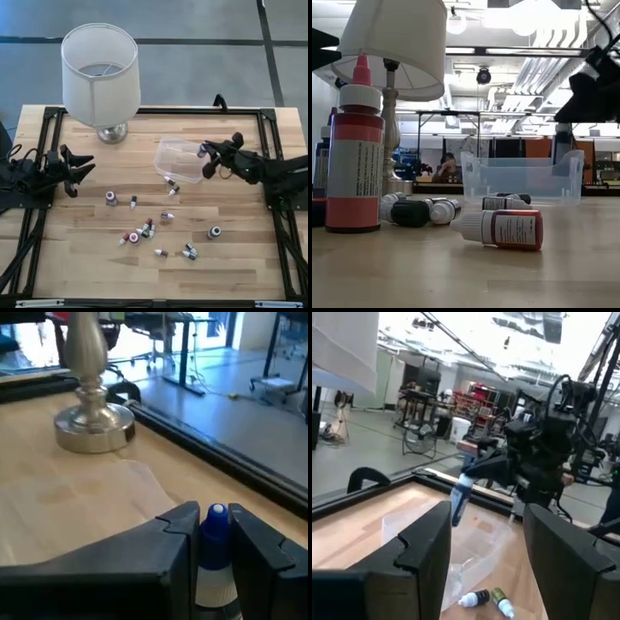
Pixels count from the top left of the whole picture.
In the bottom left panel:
Prompt: Estimate the distance between the fingertips and the blue-capped food coloring bottle located at (216, 547). Spell it out.
Response: two centimetres

